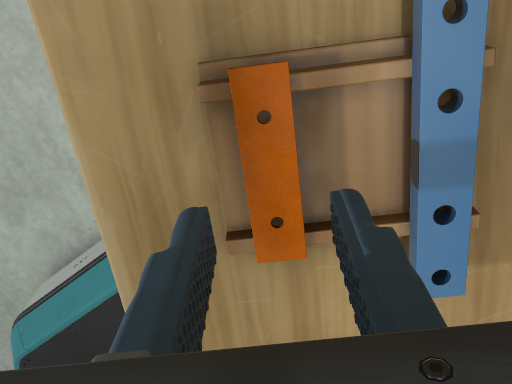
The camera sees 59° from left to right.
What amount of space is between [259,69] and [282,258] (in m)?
0.093

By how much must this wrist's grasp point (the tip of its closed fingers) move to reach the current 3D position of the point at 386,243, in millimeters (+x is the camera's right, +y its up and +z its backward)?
(29, -3, 42)

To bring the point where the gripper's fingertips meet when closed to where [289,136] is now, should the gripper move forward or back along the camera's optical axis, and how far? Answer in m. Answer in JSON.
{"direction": "forward", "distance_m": 0.035}

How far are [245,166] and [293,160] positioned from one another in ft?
0.071

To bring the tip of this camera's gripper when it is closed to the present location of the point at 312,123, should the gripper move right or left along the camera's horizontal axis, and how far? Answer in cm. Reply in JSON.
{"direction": "right", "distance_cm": 2.0}

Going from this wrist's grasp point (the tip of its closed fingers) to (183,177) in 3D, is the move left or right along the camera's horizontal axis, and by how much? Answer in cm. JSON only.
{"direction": "left", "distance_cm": 4.2}

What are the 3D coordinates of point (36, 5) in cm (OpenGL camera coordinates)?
(-9.3, 7.9, -19.2)

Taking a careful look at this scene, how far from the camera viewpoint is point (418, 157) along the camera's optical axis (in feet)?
0.631

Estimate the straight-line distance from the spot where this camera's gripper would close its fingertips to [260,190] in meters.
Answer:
0.048

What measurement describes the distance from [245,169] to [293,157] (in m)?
0.022

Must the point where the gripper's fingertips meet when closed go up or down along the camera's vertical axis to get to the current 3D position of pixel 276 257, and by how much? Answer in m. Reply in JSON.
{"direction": "down", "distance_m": 0.021}

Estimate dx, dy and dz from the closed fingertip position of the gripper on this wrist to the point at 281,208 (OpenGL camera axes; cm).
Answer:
(0.6, 0.3, -5.0)

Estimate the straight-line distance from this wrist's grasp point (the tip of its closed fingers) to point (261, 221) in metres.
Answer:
0.053

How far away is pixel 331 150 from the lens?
21.4 cm

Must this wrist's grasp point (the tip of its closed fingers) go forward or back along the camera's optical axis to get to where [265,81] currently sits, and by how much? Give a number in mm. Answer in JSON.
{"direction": "forward", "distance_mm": 25}

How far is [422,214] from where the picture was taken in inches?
7.99

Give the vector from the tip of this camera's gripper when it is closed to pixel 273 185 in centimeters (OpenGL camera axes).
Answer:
(0.2, 1.4, -4.5)

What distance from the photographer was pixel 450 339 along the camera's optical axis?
7.1cm

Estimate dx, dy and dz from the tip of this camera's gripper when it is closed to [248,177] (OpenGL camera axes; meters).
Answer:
(-0.009, 0.018, -0.043)

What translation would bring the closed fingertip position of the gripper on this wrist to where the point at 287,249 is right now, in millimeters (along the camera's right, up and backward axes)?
(10, -17, -59)
